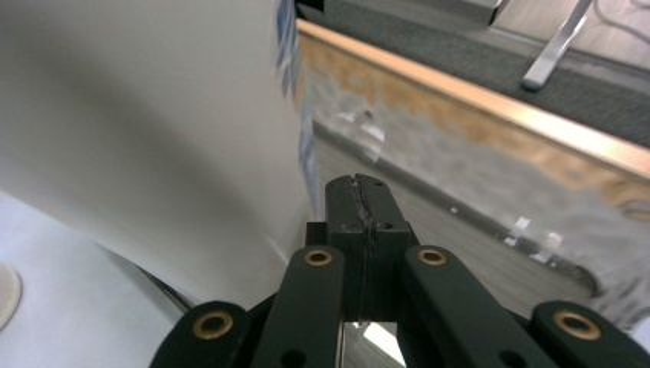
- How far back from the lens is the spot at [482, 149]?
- Approximately 17.8 cm.
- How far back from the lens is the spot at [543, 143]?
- Approximately 15.4 cm.
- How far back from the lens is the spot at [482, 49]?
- Approximately 129.9 cm.
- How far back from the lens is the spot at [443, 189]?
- Approximately 22.2 cm.
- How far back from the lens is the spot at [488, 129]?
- Approximately 16.7 cm.
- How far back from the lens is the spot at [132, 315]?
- Approximately 19.0 cm.
